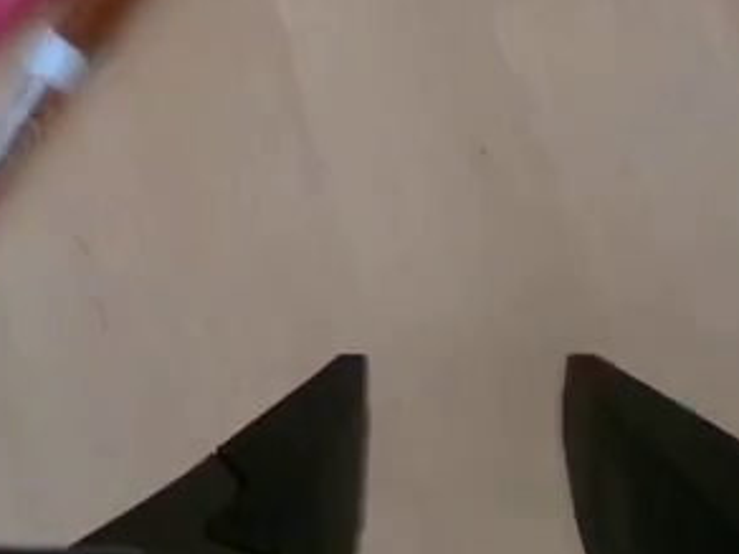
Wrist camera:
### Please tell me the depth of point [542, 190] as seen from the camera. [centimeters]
18.9 centimetres.

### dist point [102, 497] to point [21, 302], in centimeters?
5.7 centimetres.

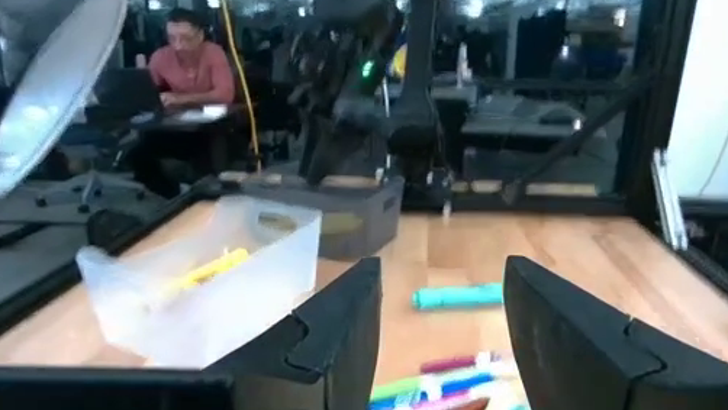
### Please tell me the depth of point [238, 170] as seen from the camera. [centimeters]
256.3 centimetres.

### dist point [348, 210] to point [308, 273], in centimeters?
11.4 centimetres.

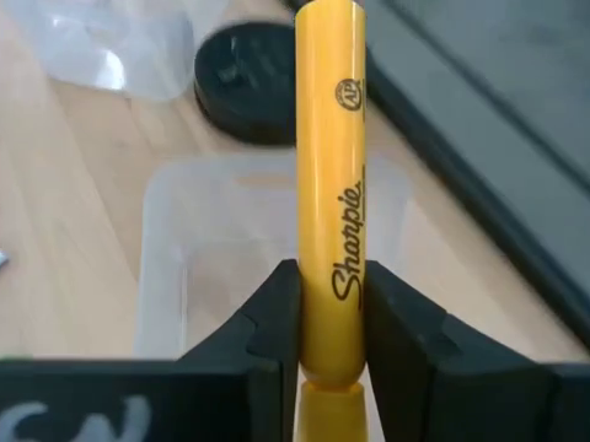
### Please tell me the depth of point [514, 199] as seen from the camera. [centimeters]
136.6 centimetres.

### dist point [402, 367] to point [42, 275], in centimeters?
25.4 centimetres.

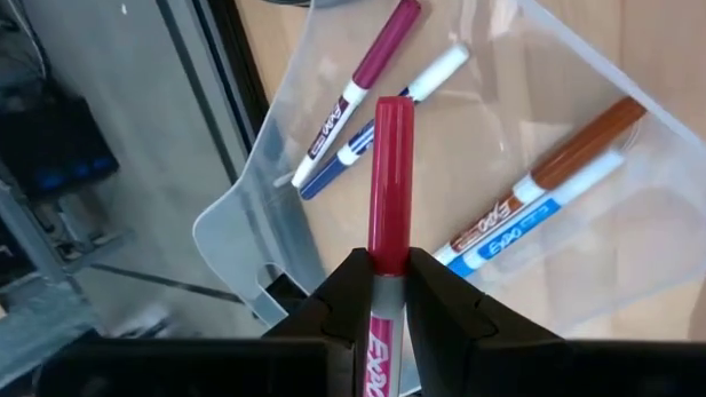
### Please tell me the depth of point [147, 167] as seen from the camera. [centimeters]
204.8 centimetres.

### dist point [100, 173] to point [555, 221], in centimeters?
256.1 centimetres.

